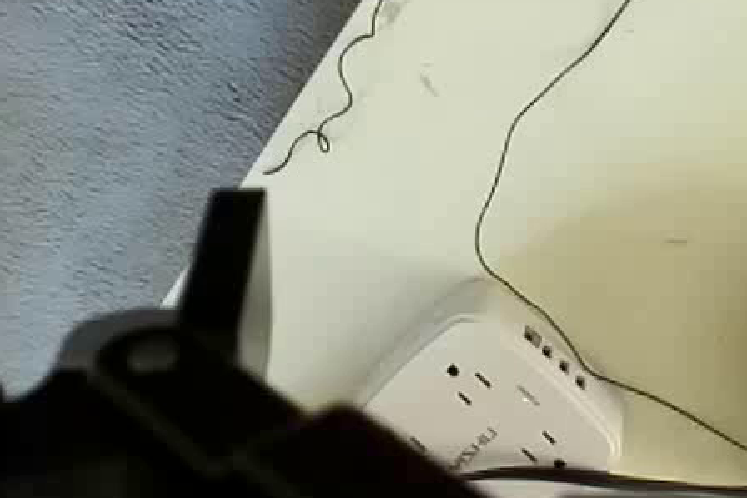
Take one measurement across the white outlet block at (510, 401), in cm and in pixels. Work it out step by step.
Physical size ~ 10.2 cm
Edges: (411, 333), (607, 469)
Apparent size = sqrt((607 - 411)**2 + (469 - 333)**2) = 239 px
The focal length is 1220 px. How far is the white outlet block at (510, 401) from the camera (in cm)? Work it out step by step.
Depth = focal length * physical size / apparent size = 1220 * 10.2 / 239 = 52.1 cm
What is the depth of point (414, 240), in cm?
57.0
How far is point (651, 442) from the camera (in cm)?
56.1
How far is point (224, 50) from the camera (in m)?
1.285
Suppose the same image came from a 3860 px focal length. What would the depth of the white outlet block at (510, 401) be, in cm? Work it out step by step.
Depth = focal length * physical size / apparent size = 3860 * 10.2 / 239 = 164.7 cm
